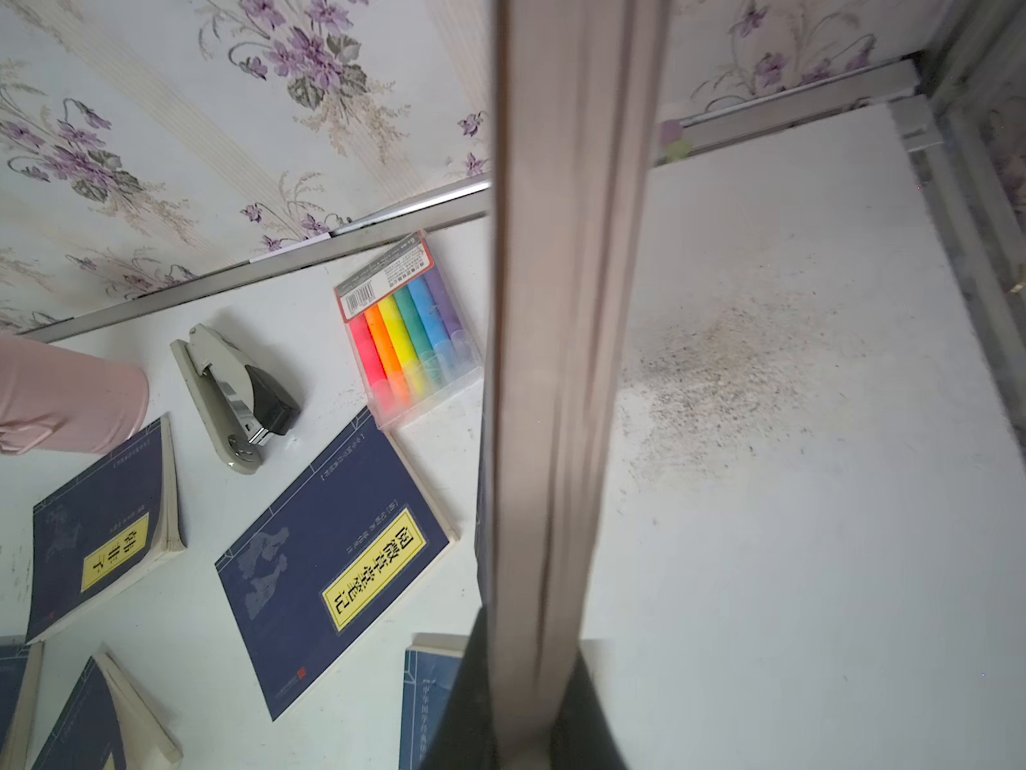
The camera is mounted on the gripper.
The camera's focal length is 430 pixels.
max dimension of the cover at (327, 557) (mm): 178
